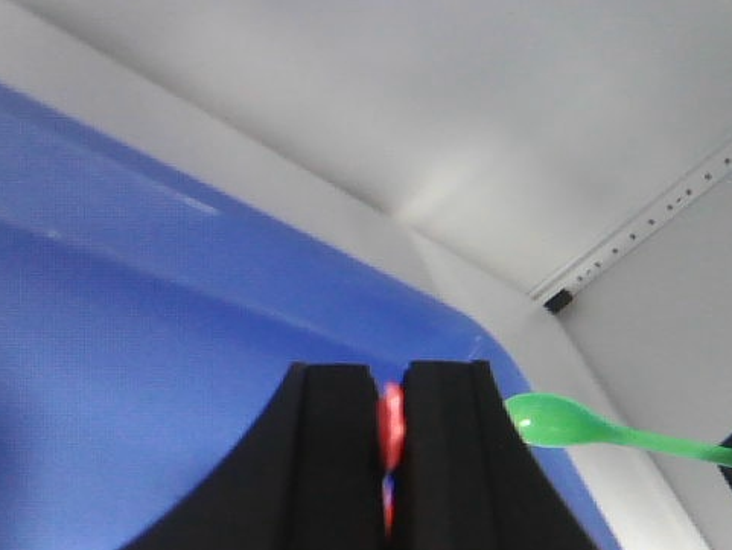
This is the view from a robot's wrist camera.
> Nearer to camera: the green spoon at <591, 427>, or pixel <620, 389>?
green spoon at <591, 427>
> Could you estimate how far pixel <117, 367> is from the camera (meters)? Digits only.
0.228
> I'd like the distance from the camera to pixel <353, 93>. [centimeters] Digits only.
45.3
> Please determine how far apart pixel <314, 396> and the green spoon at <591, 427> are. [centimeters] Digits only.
14.4
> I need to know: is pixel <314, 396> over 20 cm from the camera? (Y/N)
N.
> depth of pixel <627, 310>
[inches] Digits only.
26.2
